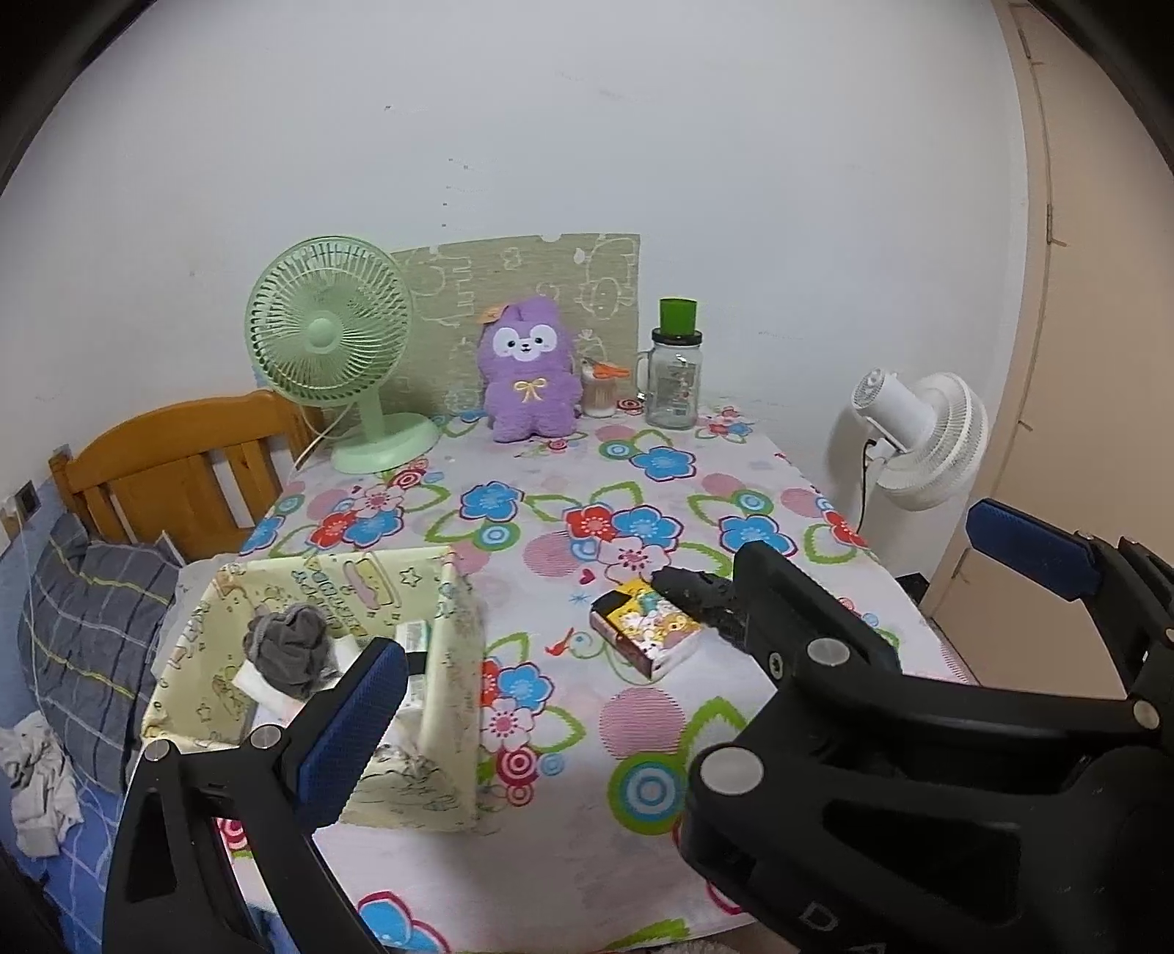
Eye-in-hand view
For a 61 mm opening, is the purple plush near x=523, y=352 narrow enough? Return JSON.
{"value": false}

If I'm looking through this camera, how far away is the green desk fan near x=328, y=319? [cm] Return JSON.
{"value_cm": 40.7}

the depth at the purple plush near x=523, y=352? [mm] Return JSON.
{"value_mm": 598}

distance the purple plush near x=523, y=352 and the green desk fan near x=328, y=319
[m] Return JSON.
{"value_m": 0.275}

